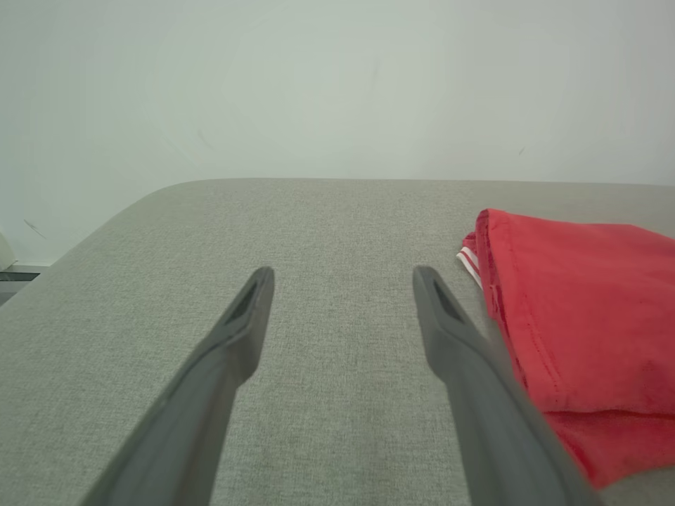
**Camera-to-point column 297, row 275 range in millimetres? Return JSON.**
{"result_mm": 281}

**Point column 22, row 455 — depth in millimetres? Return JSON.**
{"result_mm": 173}

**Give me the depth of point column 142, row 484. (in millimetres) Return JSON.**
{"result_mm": 50}

